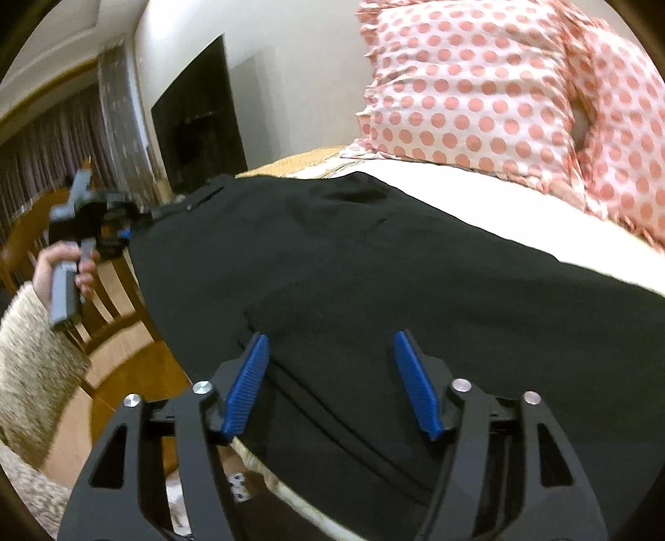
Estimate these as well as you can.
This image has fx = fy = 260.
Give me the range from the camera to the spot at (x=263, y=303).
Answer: about 14.9 centimeters
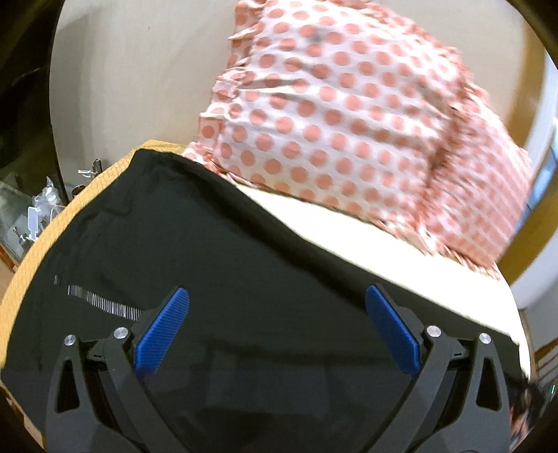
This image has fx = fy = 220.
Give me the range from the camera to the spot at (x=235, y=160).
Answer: about 33.9 centimeters
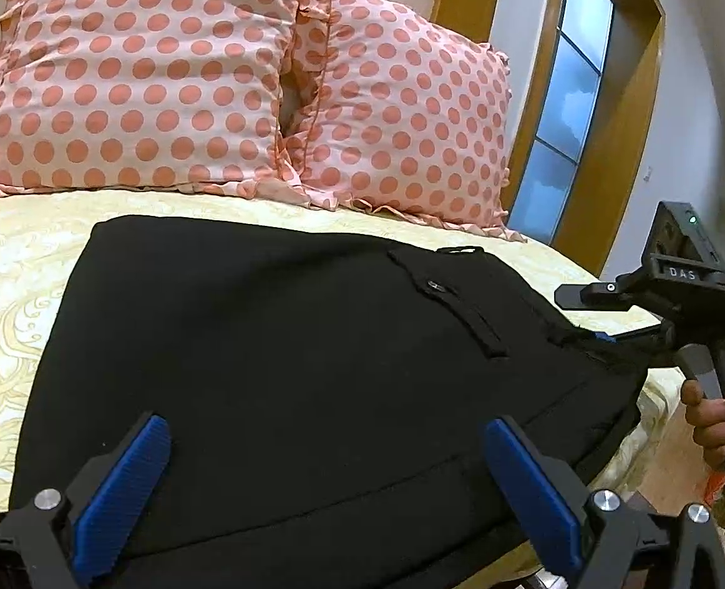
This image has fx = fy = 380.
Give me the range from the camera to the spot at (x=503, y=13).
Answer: about 67.8 centimeters
